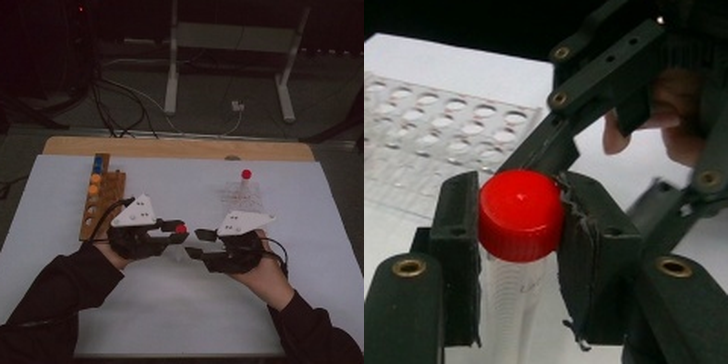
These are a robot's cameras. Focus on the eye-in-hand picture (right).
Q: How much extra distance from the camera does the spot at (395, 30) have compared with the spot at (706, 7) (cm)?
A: ~109.2 centimeters
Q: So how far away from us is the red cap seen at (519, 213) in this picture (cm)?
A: ~8.2 centimeters
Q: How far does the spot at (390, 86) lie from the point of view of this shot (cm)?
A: ~30.7 centimeters
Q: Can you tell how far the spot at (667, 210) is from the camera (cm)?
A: ~12.5 centimeters
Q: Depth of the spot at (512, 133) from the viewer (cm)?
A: ~28.3 centimeters
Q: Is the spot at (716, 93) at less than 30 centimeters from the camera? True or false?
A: true
